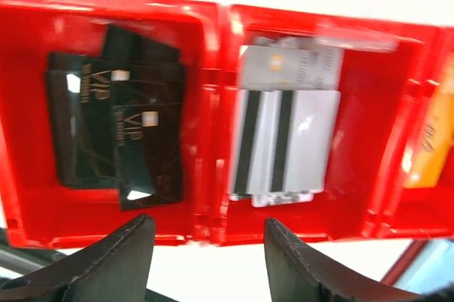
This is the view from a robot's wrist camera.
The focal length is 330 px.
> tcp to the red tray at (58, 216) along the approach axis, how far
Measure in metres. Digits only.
0.059
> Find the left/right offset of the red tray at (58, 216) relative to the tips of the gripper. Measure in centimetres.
left by 12.0
